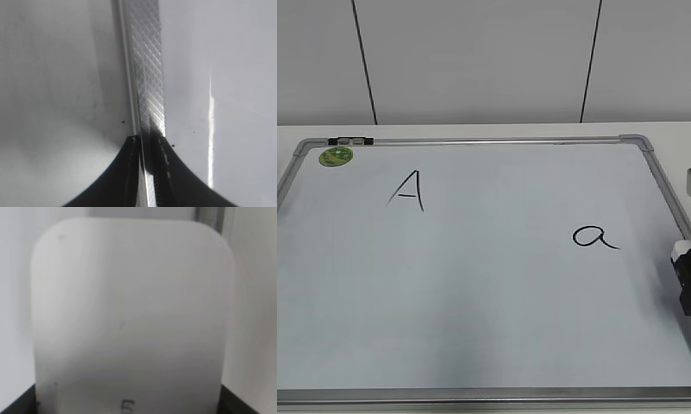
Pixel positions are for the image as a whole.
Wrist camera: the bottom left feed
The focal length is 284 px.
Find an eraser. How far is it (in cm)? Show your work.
Location: (131, 335)
Opposite edges: (34, 351), (224, 351)
Apparent size = 224 - 34 = 190 px
Actual size ~ 5.8 cm
Distance = focal length * actual size / apparent size = 284 * 5.8 / 190 = 8.7 cm
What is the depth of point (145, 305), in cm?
8.3
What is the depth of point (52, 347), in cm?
8.6
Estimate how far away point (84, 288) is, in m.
0.082
